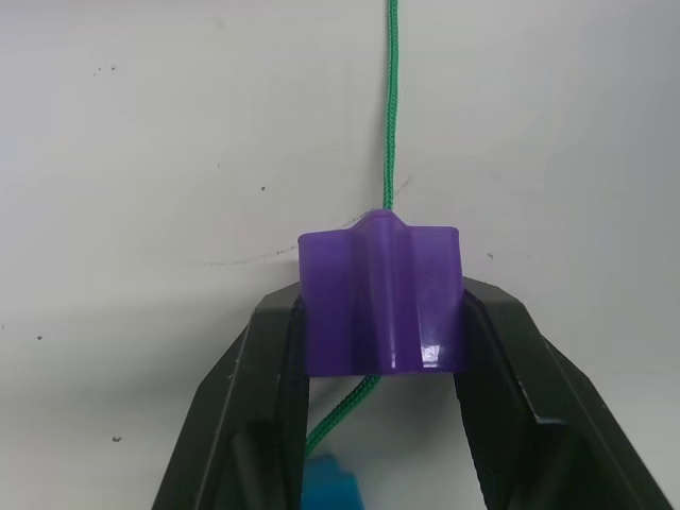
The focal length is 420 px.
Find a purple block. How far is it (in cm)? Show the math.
Location: (381, 292)
Opposite edges: (378, 209), (385, 374)
Span in the image = √((385 − 378)² + (374 − 209)²) = 165 px
Physical span ≈ 3.1 cm
Depth = focal length × physical span ÷ span in the image = 420 × 3.1 ÷ 165 = 7.9 cm
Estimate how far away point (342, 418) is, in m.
0.09
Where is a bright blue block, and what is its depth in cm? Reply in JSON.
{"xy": [330, 490], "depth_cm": 8.5}
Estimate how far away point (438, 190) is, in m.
0.11
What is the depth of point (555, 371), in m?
0.06
